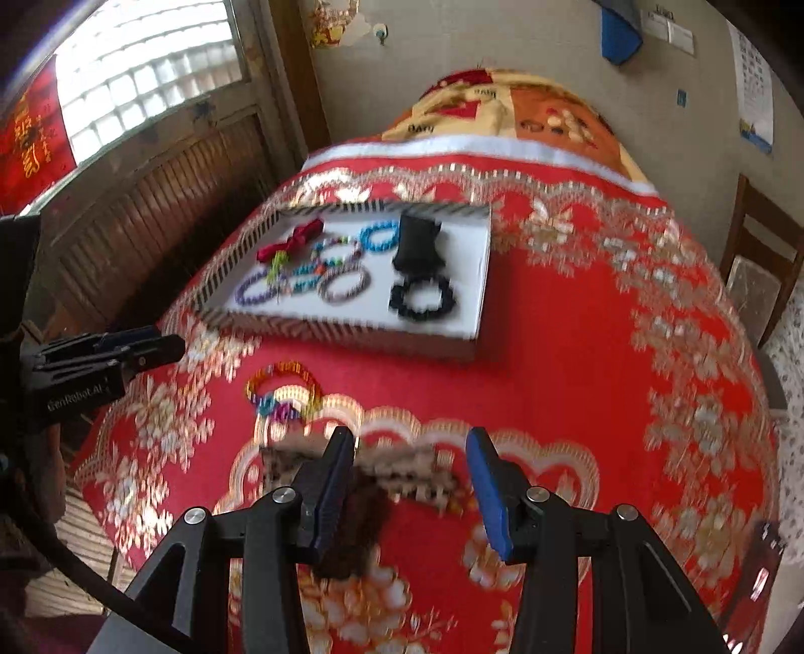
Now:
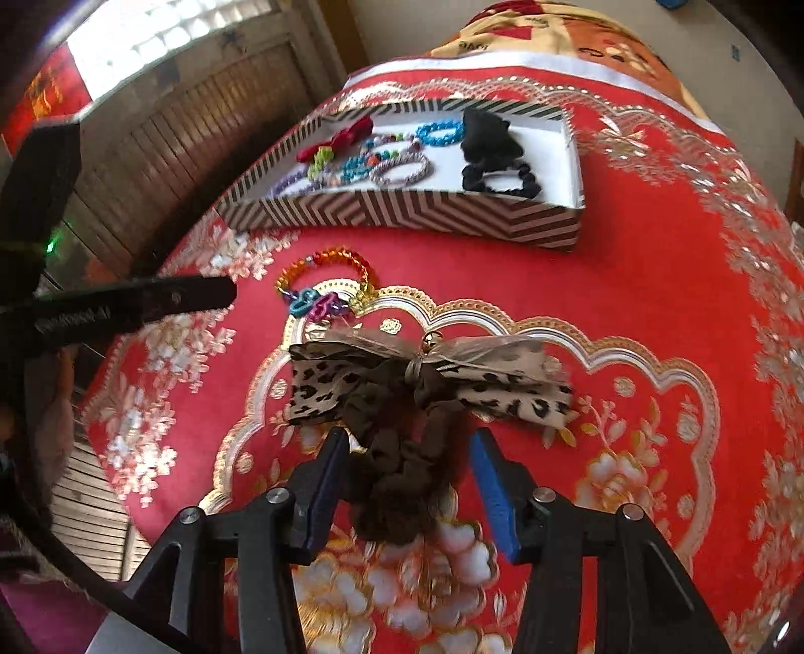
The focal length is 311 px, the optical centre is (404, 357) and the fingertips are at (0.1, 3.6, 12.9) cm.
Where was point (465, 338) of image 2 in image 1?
[382, 443]
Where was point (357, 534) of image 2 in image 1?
[315, 573]
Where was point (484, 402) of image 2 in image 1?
[393, 489]
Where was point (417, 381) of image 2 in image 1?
[350, 471]
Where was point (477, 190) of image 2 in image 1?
[399, 312]
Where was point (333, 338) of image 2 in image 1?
[290, 442]
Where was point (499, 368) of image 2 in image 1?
[402, 467]
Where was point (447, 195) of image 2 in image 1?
[372, 329]
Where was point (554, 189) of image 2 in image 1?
[469, 299]
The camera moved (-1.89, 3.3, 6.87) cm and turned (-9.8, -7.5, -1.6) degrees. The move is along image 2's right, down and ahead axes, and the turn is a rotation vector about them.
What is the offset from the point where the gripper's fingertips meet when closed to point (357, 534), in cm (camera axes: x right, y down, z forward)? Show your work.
In image 1: (315, 573)
Lens distortion: too large to triangulate
Estimated depth ≈ 11.8 cm
Right of the camera ≈ -2.1 cm
Down from the camera ≈ 7.7 cm
From the fingertips = (right, down, depth) - fingertips = (-2.1, 7.7, 11.8) - (0.1, 3.6, 12.9) = (-2.2, 4.1, -1.1) cm
Is that point where the fingertips would close? no
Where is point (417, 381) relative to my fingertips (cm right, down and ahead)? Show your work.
In image 1: (350, 471)
Lens distortion: too large to triangulate
Estimated depth ≈ 14.0 cm
Right of the camera = (x - centre x) * depth / focal length = (417 - 404) * 14.0 / 311 = 0.6 cm
Down from the camera = (y - centre y) * depth / focal length = (381 - 357) * 14.0 / 311 = 1.1 cm
From the fingertips = (right, down, depth) - fingertips = (0.6, 1.1, 14.0) - (0.1, 3.6, 12.9) = (0.5, -2.5, 1.1) cm
Is that point where the fingertips would close? no
